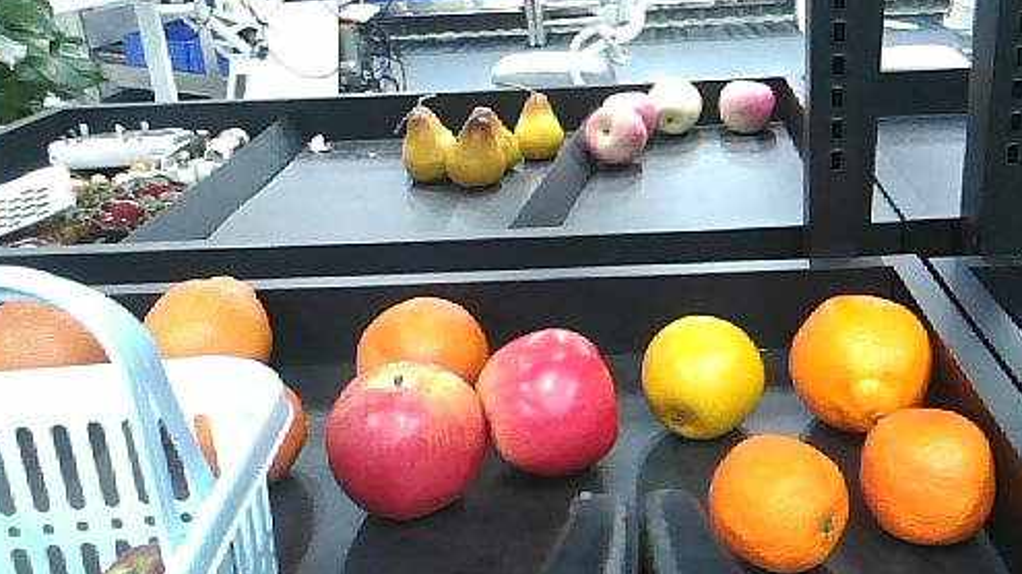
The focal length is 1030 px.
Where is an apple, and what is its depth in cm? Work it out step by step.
Position in the image: (405, 434)
Edges: (331, 464), (482, 414)
Apparent size = sqrt((482 - 331)^2 + (464 - 414)^2) = 159 px
Real size ≈ 9.1 cm
Depth = focal length * real size / apparent size = 1030 * 9.1 / 159 = 58.9 cm
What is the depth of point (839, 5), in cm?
76.3
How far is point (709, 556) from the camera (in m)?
0.101
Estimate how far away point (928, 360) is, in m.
0.680
